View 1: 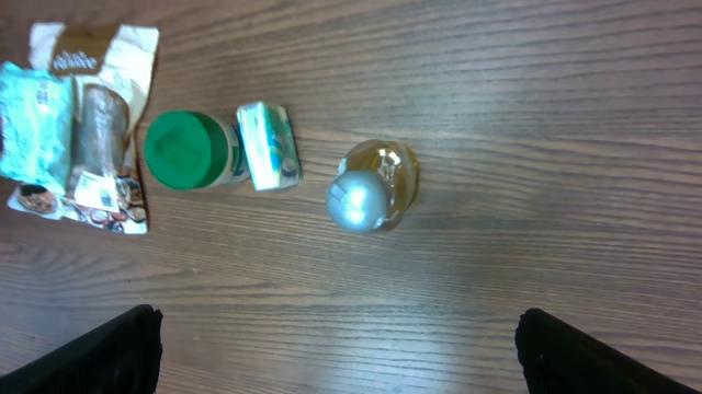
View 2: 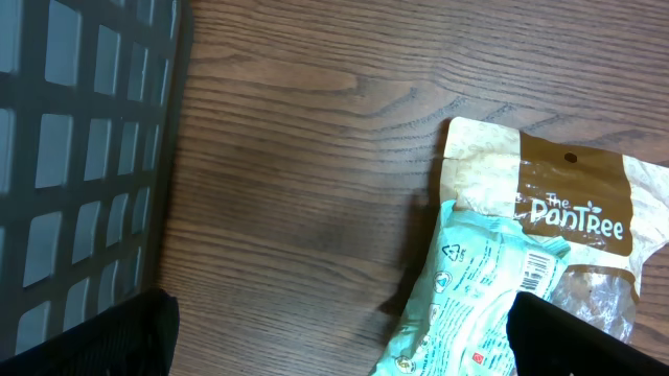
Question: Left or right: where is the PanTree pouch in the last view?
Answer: right

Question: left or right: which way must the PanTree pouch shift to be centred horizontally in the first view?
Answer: right

